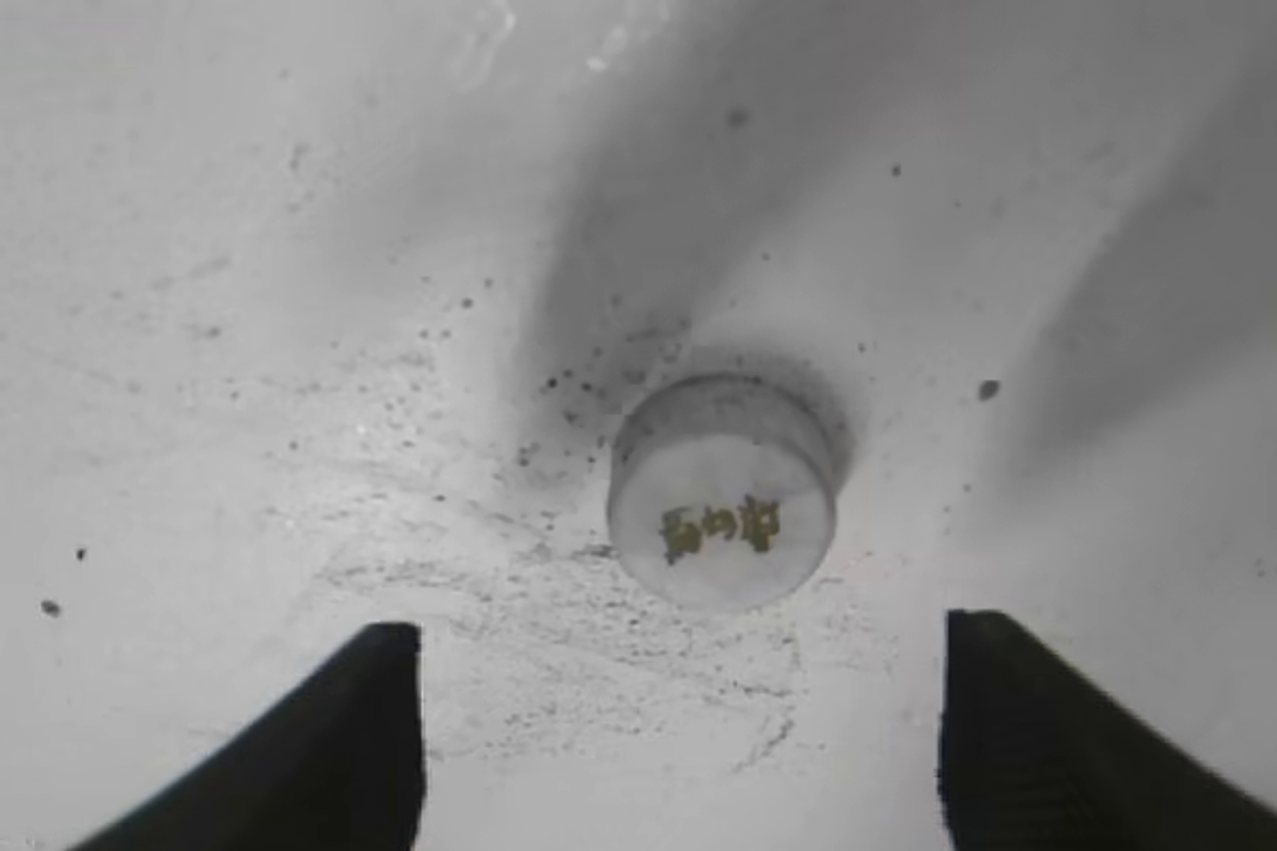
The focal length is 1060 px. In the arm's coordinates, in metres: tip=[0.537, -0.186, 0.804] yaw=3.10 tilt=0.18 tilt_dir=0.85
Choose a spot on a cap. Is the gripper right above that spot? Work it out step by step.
Cap: at (722, 491)
Spot straight below the gripper: (700, 596)
Error right in the image ≈ 0.002 m
Error up in the image ≈ 0.017 m
Image right, in the arm's axes = (cos(yaw), sin(yaw)) = (cos(3.10), sin(3.10)) = (-0.999, 0.042)
Image up, in the arm's axes = (-sin(yaw), cos(yaw)) = (-0.042, -0.999)
Move = error right × image right + error up × image up = 0.002 × (-0.999, 0.042) + 0.017 × (-0.042, -0.999) = (-0.003, -0.017) m
New position = tip + move = (0.537, -0.186) + (-0.003, -0.017) = (0.534, -0.203) m
Length of the move = √((-0.003)² + (-0.017)²) = 0.017 m
Lined up (within 0.02 m)? 0.017 < 0.02, so yes
